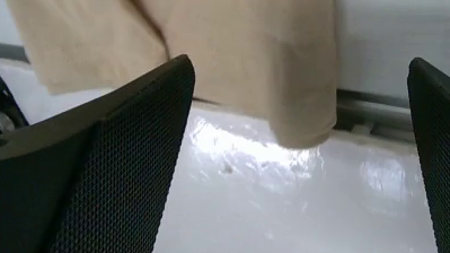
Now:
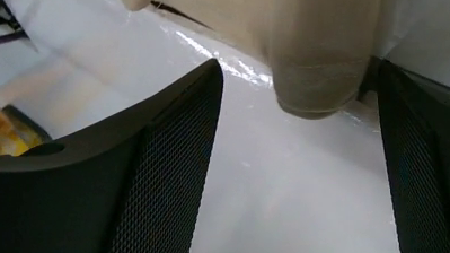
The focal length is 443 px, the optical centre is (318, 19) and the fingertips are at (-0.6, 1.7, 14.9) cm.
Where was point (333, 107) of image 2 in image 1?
[320, 131]
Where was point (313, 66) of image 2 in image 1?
[296, 100]
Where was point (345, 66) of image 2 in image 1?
[320, 93]
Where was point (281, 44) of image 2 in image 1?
[271, 92]
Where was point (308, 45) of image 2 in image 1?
[290, 83]
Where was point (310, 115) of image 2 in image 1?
[304, 144]
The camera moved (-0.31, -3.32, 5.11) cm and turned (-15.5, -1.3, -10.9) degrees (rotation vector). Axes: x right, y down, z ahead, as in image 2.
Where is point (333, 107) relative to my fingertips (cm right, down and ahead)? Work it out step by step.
Match in image 1: (320, 131)
Lens distortion: small
With the camera's turn undone = (320, 131) rotated by (15.5, 1.3, 10.9) degrees = (320, 9)
Disparity in y = 9 - 107 = -98 px
Pixels from centre = 9 - 19 = -10 px
Depth = (focal length * move down - pixels from centre * move ahead) / disparity = (443 * (-3.32) - (-10) * 5.11) / (-98) = (-1470.76 - (-51.1)) / (-98) = -1419.66 / (-98) = 14.5 cm
Right of the camera = (x - centre x) * depth / focal length = (333 - 318) * 14.5 / 443 = 0.5 cm
Down from the camera = (y - centre y) * depth / focal length = (107 - 19) * 14.5 / 443 = 2.9 cm
From the fingertips = (right, down, depth) - fingertips = (0.5, 2.9, 14.5) - (-0.6, 1.7, 14.9) = (1.1, 1.2, -0.4) cm
Between the fingers? yes
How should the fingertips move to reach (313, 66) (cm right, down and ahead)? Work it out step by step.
Match in image 1: (296, 100)
Lens distortion: small
With the camera's turn undone = (296, 100) rotated by (15.5, 1.3, 10.9) degrees = (303, -25)
Disparity in y = -25 - 66 = -91 px
Pixels from centre = -25 - 19 = -44 px
Depth = (focal length * move down - pixels from centre * move ahead) / disparity = (443 * (-3.32) - (-44) * 5.11) / (-91) = (-1470.76 - (-224.84)) / (-91) = -1245.92 / (-91) = 13.7 cm
Right of the camera = (x - centre x) * depth / focal length = (313 - 318) * 13.7 / 443 = -0.2 cm
Down from the camera = (y - centre y) * depth / focal length = (66 - 19) * 13.7 / 443 = 1.5 cm
From the fingertips = (right, down, depth) - fingertips = (-0.2, 1.5, 13.7) - (-0.6, 1.7, 14.9) = (0.4, -0.2, -1.2) cm
Between the fingers? maybe
